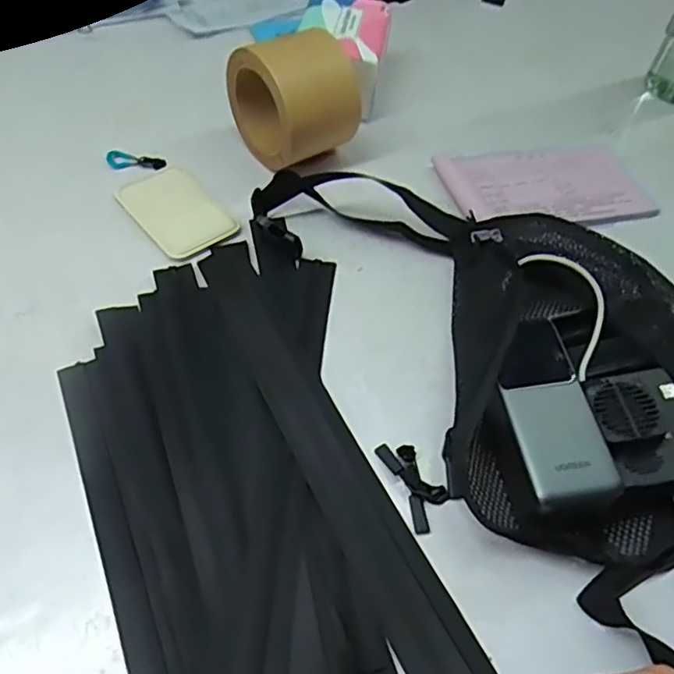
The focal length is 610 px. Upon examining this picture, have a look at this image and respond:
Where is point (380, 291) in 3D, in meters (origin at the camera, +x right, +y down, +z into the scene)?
(0.035, -0.037, 0.491)

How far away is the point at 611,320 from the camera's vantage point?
0.443 metres

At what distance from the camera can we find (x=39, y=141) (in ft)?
1.856

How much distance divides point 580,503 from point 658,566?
0.063m

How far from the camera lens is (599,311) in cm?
44.7

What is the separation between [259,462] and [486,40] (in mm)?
756

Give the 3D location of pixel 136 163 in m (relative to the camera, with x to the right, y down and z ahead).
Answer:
(-0.183, -0.158, 0.555)

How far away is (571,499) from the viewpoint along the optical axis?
348mm

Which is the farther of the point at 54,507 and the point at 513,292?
the point at 513,292

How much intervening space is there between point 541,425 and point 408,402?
0.315 feet

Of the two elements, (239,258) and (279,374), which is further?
(239,258)

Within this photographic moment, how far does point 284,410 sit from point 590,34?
836 mm

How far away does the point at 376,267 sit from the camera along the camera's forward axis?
50.5 cm

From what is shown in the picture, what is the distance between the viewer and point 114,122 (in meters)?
0.591

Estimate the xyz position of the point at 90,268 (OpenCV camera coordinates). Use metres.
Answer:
(-0.193, -0.054, 0.479)

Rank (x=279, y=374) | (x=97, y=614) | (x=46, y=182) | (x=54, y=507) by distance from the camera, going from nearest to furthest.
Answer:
1. (x=97, y=614)
2. (x=54, y=507)
3. (x=279, y=374)
4. (x=46, y=182)

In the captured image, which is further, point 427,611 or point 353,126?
point 353,126

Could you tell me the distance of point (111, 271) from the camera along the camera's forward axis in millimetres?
478

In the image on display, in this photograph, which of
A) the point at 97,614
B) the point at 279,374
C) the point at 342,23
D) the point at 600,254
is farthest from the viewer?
the point at 342,23

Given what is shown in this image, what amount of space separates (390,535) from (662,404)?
0.629ft

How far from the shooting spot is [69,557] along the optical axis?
1.151 ft

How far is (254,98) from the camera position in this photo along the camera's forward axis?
53.3 cm

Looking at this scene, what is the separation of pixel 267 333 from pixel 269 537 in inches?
5.85
